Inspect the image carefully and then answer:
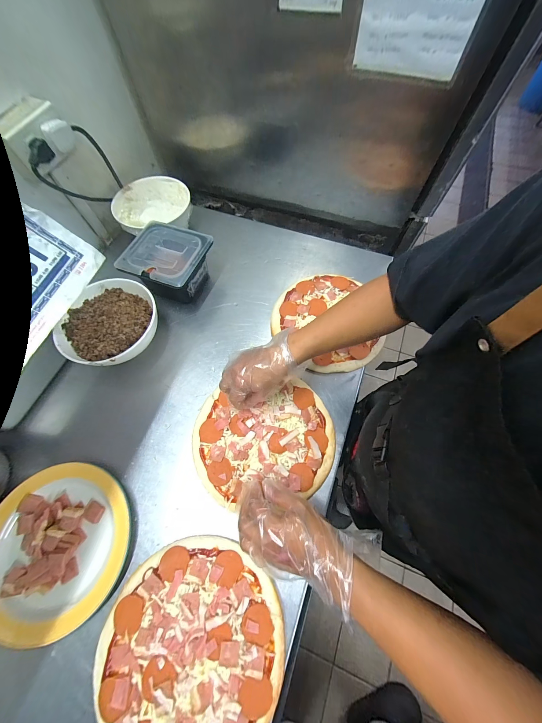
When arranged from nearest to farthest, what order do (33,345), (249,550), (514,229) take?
(514,229) → (33,345) → (249,550)

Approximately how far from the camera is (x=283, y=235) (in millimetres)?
707

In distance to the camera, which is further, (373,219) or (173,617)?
(373,219)

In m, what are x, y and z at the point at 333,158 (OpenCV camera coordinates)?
(0.145, -0.468, 0.573)

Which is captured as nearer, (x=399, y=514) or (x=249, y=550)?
(x=399, y=514)

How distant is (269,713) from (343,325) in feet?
1.787

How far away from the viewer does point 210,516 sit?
1.430ft

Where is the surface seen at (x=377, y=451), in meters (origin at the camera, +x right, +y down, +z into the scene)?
(0.139, 0.117, 0.323)

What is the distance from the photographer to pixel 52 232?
274mm

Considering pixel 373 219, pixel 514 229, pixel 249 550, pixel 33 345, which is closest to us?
pixel 514 229

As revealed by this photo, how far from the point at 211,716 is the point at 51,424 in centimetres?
56.8

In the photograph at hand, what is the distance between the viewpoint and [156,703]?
1.095 feet

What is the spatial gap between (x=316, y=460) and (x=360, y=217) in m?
0.647

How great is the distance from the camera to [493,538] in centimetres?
18.2

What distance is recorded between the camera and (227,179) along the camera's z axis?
28.80 inches

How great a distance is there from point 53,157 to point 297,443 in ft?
2.389

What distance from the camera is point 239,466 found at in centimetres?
44.6

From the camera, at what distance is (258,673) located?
342mm

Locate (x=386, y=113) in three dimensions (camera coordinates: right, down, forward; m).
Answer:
(0.221, -0.473, 0.474)

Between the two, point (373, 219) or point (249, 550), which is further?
point (373, 219)

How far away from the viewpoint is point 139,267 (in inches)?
21.36

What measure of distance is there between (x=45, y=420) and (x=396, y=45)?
3.145 feet

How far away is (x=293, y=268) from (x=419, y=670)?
68.9 cm
